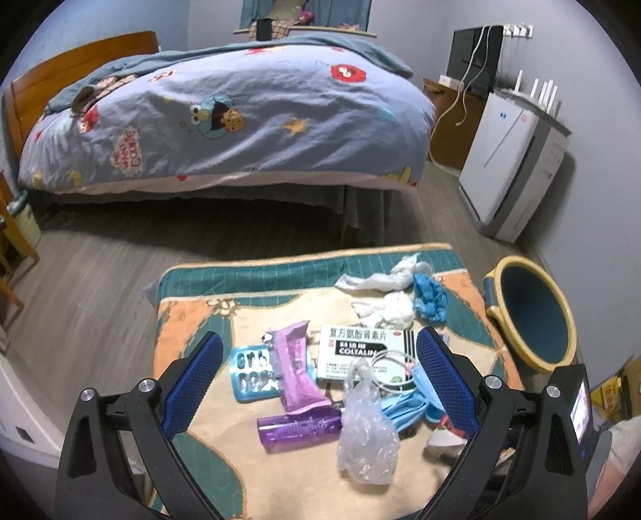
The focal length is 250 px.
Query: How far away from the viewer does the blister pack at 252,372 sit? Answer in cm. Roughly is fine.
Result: around 26 centimeters
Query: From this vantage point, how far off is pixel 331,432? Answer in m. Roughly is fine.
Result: around 0.21 meters
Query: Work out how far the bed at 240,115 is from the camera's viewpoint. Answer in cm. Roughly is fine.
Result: around 45 centimeters
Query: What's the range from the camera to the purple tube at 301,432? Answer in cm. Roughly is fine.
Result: around 20 centimeters
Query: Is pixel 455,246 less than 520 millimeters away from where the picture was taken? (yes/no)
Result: no
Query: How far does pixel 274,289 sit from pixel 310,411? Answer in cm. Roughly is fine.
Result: around 18 centimeters
